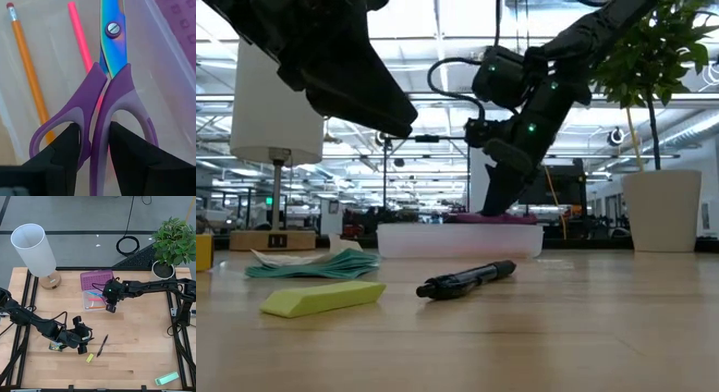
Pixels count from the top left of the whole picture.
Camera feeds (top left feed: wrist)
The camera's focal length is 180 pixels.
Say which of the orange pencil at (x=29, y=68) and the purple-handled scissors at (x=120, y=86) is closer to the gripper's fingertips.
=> The purple-handled scissors
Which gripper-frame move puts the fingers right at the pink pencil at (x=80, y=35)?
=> 0.3 inches to the left, 2.1 inches up and 3.1 inches forward
